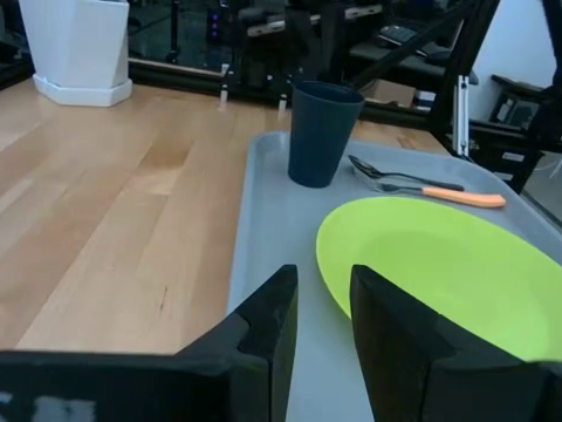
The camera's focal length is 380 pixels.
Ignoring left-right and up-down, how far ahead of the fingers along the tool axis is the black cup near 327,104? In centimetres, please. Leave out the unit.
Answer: 32.3
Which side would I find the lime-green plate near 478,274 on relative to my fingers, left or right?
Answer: right
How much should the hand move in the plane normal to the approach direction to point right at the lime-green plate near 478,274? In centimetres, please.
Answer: 17.3 to the right and 12.4 down
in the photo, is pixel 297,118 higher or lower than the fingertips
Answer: higher
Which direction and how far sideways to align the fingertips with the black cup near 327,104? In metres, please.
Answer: 0.031 to the right
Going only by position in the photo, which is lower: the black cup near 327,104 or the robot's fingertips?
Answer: the robot's fingertips
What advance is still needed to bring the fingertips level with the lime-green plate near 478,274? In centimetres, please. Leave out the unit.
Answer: 22.7
